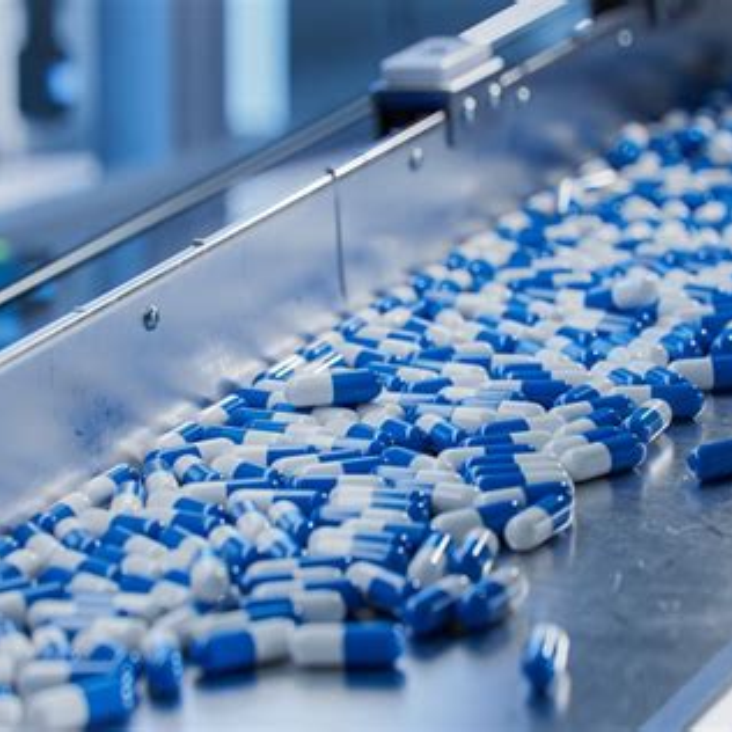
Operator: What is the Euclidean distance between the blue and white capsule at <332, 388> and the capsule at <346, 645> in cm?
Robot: 14.7 centimetres
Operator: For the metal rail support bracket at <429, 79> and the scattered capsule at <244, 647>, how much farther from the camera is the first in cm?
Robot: 27.9 centimetres
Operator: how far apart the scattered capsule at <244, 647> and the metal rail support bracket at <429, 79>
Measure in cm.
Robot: 30.7 centimetres
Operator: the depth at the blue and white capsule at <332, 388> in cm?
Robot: 73.0 centimetres
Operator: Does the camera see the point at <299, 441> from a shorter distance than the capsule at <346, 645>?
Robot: no
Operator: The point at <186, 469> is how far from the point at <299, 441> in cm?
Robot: 2.8 centimetres
